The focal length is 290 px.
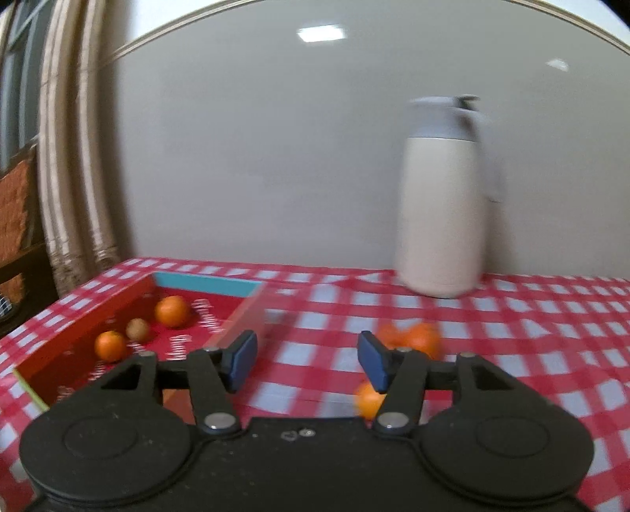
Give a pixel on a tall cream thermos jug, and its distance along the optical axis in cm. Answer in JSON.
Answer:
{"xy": [443, 205], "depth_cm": 32.2}

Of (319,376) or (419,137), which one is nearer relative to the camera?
(319,376)

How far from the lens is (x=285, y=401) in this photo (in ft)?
0.736

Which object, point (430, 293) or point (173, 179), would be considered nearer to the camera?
point (430, 293)

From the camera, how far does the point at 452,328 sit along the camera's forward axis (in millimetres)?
299

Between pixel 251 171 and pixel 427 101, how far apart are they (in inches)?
13.01

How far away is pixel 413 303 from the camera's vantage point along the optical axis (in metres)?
0.359

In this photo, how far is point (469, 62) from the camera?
340mm

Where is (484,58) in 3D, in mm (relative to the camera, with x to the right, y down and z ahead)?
(294, -346, 328)

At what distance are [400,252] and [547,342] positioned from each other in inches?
9.23

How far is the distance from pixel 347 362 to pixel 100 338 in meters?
0.258

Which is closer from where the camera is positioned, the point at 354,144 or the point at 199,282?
the point at 199,282

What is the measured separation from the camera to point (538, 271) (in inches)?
16.78

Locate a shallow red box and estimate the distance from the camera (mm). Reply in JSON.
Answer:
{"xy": [79, 347], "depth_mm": 228}

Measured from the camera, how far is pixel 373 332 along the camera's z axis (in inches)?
12.20

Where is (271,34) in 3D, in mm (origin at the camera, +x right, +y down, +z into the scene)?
(-65, -419, 403)

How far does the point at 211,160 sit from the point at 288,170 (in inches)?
6.32

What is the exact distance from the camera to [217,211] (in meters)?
0.559

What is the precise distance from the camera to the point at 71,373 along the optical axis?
21.3cm

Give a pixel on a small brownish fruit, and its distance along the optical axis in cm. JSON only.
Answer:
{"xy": [138, 329], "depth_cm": 28.8}
